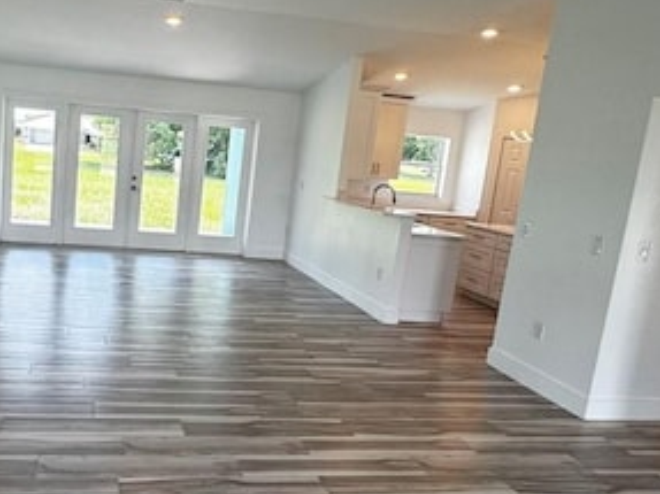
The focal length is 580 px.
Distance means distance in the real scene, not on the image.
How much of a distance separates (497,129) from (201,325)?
5.61m

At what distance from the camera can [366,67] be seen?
694cm

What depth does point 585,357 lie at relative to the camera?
412 cm

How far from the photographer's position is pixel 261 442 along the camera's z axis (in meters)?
3.00

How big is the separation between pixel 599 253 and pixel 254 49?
13.1 ft

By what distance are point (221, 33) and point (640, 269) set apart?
13.5 feet

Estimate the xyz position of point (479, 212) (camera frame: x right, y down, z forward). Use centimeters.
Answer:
(196, -50, 917)

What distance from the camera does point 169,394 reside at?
3353 millimetres

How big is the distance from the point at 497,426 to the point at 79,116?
20.3ft

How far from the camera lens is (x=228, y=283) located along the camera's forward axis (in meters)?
6.56

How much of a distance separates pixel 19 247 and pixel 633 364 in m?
6.59

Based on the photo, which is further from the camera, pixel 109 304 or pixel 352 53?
pixel 352 53

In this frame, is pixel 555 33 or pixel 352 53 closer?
pixel 555 33

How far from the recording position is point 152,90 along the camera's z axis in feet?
24.7

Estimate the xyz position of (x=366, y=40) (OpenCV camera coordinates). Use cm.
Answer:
(29, -207, 612)

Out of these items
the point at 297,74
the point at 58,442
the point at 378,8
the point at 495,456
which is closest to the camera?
the point at 58,442

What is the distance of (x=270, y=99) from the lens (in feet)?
26.7

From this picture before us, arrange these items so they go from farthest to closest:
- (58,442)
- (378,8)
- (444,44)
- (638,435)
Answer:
1. (444,44)
2. (378,8)
3. (638,435)
4. (58,442)

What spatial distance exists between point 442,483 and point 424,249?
3084 millimetres

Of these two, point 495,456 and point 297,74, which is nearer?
point 495,456

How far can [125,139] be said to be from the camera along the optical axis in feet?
24.8

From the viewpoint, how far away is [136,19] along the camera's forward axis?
5392 millimetres

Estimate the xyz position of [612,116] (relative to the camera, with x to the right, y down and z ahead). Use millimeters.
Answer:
(1592, -787, 4057)
